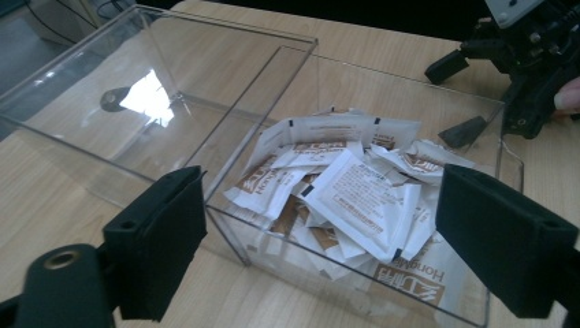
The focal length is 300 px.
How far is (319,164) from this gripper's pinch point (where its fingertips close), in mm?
100

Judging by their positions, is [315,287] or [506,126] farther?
[506,126]

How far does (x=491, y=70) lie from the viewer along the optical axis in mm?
351

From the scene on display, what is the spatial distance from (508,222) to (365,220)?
111 millimetres

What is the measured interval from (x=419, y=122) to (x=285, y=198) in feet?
0.382

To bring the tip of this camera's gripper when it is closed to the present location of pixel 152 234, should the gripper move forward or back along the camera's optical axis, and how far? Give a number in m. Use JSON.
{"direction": "back", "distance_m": 0.048}

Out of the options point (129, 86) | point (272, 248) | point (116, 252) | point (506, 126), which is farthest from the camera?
point (129, 86)

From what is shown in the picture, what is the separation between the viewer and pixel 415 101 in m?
0.220

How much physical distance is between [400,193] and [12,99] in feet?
0.907

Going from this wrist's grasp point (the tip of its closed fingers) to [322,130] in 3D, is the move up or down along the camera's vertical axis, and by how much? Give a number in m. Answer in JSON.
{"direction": "up", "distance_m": 0.035}

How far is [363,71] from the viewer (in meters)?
0.217

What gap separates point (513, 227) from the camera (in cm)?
6.9

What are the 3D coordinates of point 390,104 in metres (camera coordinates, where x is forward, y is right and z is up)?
(0.231, 0.078, 0.047)

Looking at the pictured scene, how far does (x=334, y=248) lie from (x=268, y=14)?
408 mm

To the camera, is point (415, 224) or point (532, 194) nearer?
point (415, 224)

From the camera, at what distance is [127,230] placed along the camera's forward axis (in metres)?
0.062

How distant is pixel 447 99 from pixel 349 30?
0.862 feet

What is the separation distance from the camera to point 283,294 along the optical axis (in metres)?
0.225

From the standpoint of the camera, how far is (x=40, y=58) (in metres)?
1.517

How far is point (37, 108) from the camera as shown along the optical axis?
228mm

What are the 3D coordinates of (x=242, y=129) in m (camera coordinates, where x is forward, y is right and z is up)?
(0.194, -0.031, 0.023)

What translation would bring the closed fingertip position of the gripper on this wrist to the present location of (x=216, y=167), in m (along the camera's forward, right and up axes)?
(0.067, -0.054, 0.006)

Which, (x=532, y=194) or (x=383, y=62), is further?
(x=383, y=62)

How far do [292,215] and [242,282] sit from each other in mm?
68

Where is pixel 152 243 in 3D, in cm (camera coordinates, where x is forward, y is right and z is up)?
(6.6, -3.1, -1.8)

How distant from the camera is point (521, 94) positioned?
9.60 inches

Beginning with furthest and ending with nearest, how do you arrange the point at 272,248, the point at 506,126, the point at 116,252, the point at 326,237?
the point at 506,126
the point at 326,237
the point at 272,248
the point at 116,252
